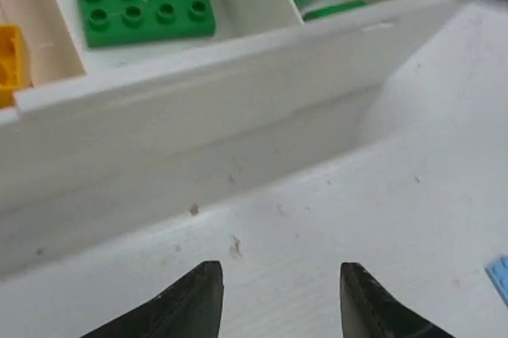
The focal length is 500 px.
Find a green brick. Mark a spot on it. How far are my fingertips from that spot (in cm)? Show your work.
Where the fingertips would meet: pixel (287, 273), depth: about 14.9 cm
Green brick: pixel (160, 7), depth: about 24.2 cm
Ahead = object depth - fingertip depth = 24.2 - 14.9 = 9.3 cm
Right of the fingertips: about -6.5 cm
Down from the fingertips: about -11.9 cm
Total distance = sqrt(ahead^2 + right^2 + down^2) = sqrt(9.3^2 + (-6.5)^2 + (-11.9)^2) = 16.4 cm
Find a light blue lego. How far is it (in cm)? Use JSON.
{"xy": [502, 272], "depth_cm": 27.6}
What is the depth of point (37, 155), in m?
0.173
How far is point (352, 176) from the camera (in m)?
0.269
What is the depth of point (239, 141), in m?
0.256
